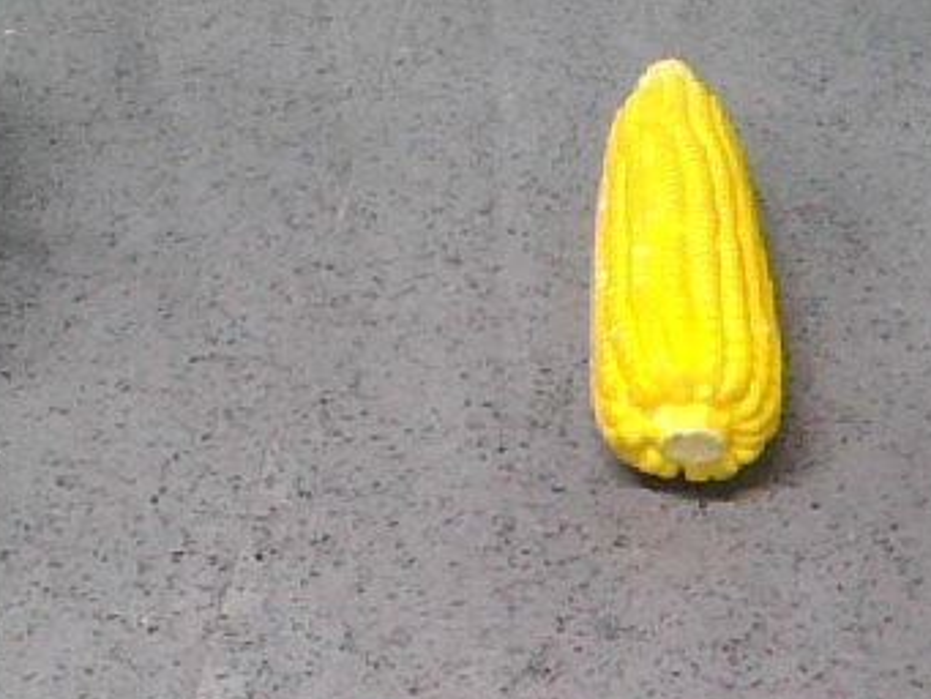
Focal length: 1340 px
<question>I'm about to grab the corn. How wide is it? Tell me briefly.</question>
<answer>Around 4.8 centimeters, I'd say.</answer>
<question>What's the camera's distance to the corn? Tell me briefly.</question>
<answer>34.7 centimeters.</answer>
